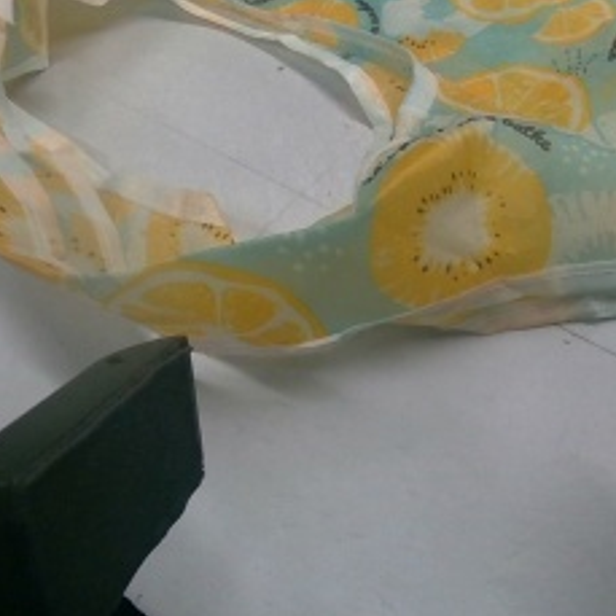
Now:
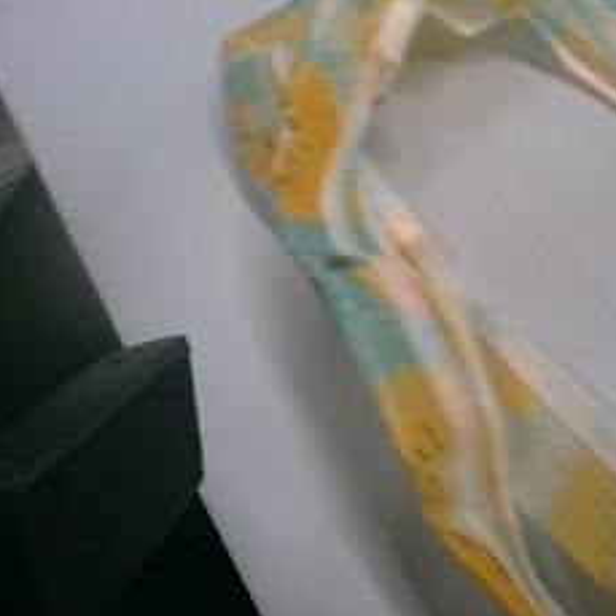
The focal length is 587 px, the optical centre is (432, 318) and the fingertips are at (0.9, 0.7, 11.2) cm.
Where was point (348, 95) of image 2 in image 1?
out of view
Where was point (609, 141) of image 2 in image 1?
[225, 53]
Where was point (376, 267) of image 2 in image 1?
out of view
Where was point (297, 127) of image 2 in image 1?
out of view
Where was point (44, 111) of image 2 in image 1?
out of view
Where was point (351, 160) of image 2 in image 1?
out of view
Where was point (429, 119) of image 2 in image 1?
[83, 75]
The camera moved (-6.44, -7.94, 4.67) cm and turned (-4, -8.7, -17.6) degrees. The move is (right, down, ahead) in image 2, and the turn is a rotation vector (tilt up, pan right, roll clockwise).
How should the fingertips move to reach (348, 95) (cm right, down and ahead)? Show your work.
Same point in image 1: out of view, so can't triangulate
Depth by eye ≈ 15.2 cm
Right of the camera = (x - centre x) * depth / focal length = (348 - 432) * 15.2 / 587 = -2.2 cm
Down from the camera = (y - centre y) * depth / focal length = (95 - 318) * 15.2 / 587 = -5.8 cm
Offset = (right, down, depth) - fingertips = (-2.2, -5.8, 15.2) - (0.9, 0.7, 11.2) = (-3.1, -6.5, 4.0) cm
Is that point where the fingertips would close? no
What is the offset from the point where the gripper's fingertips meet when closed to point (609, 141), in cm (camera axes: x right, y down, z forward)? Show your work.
Same point in image 1: (225, 53)
Lens distortion: small
Corrected for the turn = (225, 53) rotated by (4, 8.7, 17.6) degrees = (409, -26)
Shift in x = 409 - 609 = -200 px
Pixels from centre = 409 - 432 = -23 px
Depth = (focal length * move right - pixels from centre * move ahead) / shift = (587 * (-6.44) - (-23) * 4.67) / (-200) = (-3780.28 - (-107.41)) / (-200) = -3672.87 / (-200) = 18.4 cm
Right of the camera = (x - centre x) * depth / focal length = (609 - 432) * 18.4 / 587 = 5.5 cm
Down from the camera = (y - centre y) * depth / focal length = (141 - 318) * 18.4 / 587 = -5.5 cm
Offset = (right, down, depth) - fingertips = (5.5, -5.5, 18.4) - (0.9, 0.7, 11.2) = (4.6, -6.2, 7.2) cm
Is that point where the fingertips would close? no
